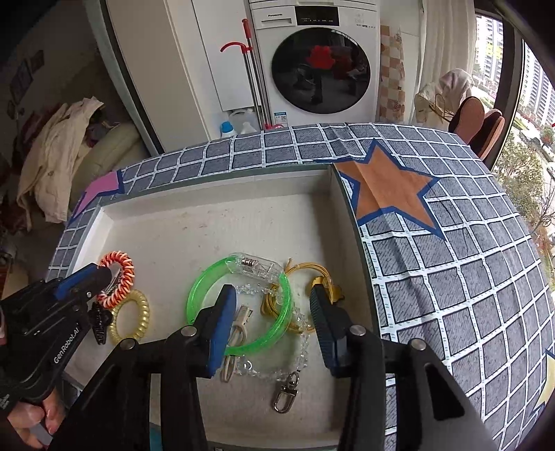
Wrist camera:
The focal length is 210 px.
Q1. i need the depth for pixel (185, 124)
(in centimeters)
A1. Approximately 79.7 centimeters

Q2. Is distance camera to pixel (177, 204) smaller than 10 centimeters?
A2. No

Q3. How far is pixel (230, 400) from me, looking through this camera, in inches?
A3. Approximately 4.4 inches

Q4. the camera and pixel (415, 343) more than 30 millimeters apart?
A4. Yes

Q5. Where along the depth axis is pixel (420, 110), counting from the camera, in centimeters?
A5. Approximately 60.0 centimeters

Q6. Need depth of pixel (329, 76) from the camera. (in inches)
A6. Approximately 31.3 inches

